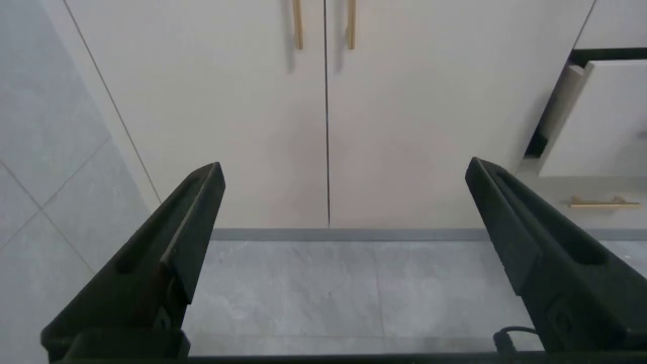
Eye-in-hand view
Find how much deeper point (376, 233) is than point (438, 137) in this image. That's about 11.4 inches.
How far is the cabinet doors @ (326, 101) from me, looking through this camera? 24.4 inches, roughly.
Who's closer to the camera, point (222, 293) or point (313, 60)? Point (313, 60), it seems.
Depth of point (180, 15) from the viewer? It's about 20.5 inches away.
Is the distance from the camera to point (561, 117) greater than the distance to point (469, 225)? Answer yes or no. no
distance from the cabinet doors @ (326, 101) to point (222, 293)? It's about 22.8 inches.
